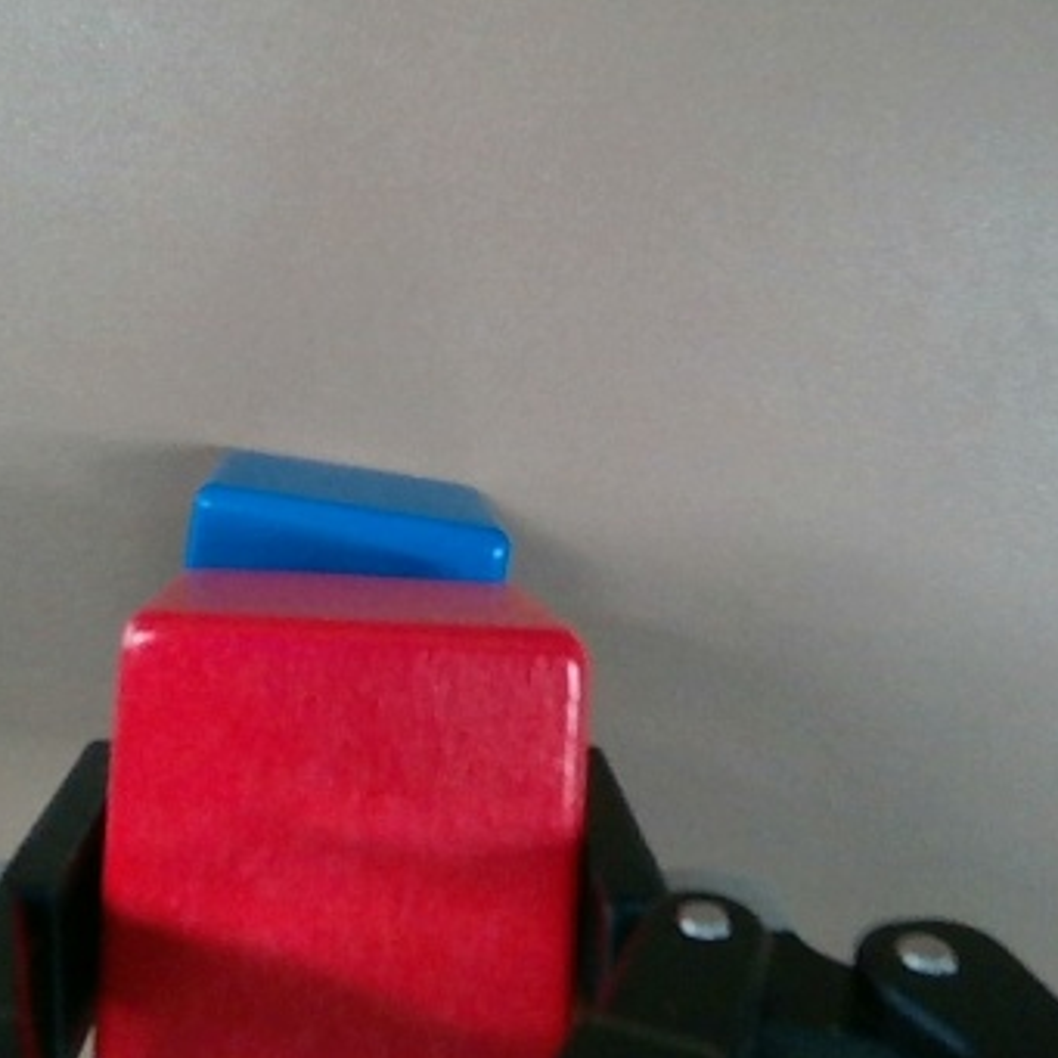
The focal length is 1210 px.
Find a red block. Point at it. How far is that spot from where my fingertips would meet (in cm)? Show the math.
Where the fingertips would meet: pixel (356, 811), depth ≈ 16.4 cm
Red block: pixel (349, 820), depth ≈ 12.3 cm
Forward = object depth − fingertip depth = 12.3 − 16.4 = -4.1 cm
Right of the fingertips ≈ 0.2 cm
Down from the fingertips ≈ -1.4 cm
Total distance = √(forward² + right² + down²) = √((-4.1)² + 0.2² + (-1.4)²) = 4.3 cm
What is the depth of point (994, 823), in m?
0.246
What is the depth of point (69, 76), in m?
0.222
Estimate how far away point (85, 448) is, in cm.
22.6
